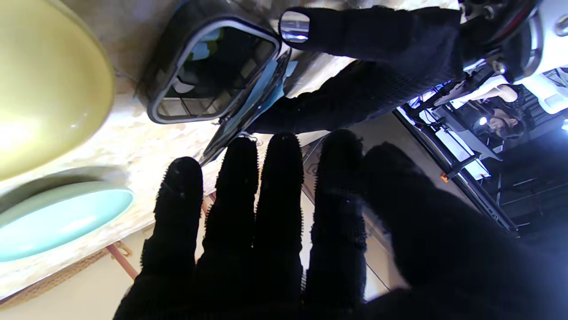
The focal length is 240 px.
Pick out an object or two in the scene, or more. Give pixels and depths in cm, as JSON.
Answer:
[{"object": "pill box", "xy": [209, 73], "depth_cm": 12.4}]

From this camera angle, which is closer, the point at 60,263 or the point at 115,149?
the point at 115,149

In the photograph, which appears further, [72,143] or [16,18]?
[72,143]

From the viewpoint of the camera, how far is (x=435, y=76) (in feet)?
0.475

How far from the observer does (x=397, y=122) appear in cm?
81.8

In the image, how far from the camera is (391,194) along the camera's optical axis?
6.8 centimetres

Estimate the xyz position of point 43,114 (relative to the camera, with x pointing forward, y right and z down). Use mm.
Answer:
(96, -93, -18)

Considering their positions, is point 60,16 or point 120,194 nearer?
point 60,16

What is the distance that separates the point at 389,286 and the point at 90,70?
2.076ft

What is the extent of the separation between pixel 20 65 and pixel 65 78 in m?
0.012

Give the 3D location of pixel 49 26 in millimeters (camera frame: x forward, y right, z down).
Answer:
(69, -65, -39)

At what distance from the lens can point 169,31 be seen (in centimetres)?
10.6

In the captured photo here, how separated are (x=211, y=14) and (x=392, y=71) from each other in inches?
4.25

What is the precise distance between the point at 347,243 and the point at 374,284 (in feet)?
1.710

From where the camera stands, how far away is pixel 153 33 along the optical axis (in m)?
0.107

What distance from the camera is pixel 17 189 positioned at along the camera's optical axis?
0.472 ft

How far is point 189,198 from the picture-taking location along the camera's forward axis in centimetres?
9.8

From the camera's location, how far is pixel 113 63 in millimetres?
108
